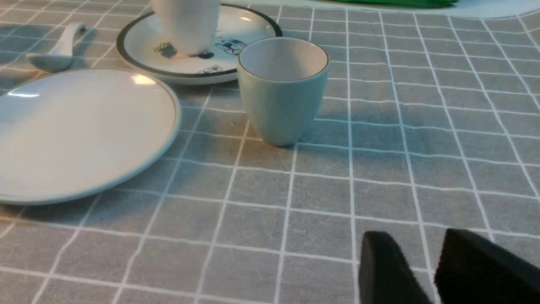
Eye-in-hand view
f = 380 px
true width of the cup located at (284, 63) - 6.8 cm
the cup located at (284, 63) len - 9.5 cm
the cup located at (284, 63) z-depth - 34.6 cm
